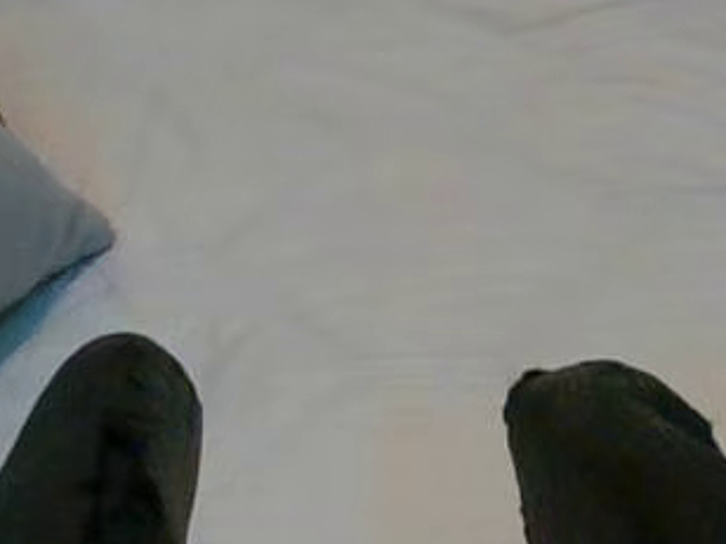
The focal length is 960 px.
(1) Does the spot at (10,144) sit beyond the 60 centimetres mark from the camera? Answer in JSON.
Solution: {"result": false}
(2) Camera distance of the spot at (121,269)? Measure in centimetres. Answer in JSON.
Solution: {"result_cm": 35.5}
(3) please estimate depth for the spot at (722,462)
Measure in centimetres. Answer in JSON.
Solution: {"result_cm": 7.8}
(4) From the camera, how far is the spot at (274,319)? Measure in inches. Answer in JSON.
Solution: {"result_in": 12.7}
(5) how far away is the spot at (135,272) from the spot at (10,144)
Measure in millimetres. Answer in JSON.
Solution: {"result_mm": 64}
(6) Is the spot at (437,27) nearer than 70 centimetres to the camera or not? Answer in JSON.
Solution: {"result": true}
